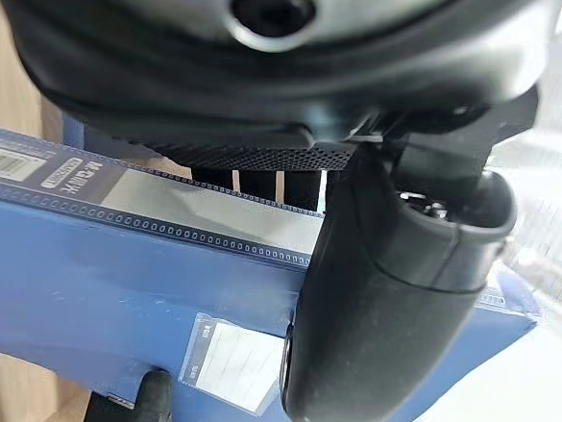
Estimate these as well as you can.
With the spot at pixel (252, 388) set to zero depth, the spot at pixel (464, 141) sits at -3.8in.
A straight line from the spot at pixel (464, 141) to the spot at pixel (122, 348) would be 6.6in long.
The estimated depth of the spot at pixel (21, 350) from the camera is 6.1in.
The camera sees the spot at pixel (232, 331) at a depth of 4.9in.
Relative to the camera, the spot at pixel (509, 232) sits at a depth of 2.1in.
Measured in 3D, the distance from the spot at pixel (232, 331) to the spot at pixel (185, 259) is 1.7in.
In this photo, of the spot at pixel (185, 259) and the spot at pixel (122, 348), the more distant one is the spot at pixel (122, 348).
